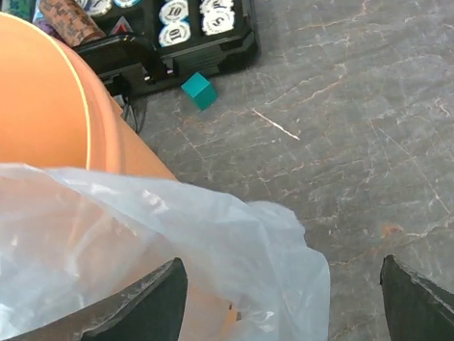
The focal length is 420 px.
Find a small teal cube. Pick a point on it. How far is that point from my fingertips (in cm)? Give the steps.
Where the fingertips would meet: at (283, 267), depth: about 15.0 cm
Small teal cube: at (198, 90), depth: about 45.3 cm
Ahead = object depth - fingertip depth = 45.3 - 15.0 = 30.3 cm
Right of the fingertips: about -9.5 cm
Down from the fingertips: about -15.9 cm
Straight-line distance = sqrt(ahead^2 + right^2 + down^2) = sqrt(30.3^2 + (-9.5)^2 + (-15.9)^2) = 35.5 cm
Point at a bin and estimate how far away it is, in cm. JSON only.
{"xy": [7, 95], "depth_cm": 26.3}
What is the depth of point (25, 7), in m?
0.51
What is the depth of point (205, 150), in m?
0.45
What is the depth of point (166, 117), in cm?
48.1
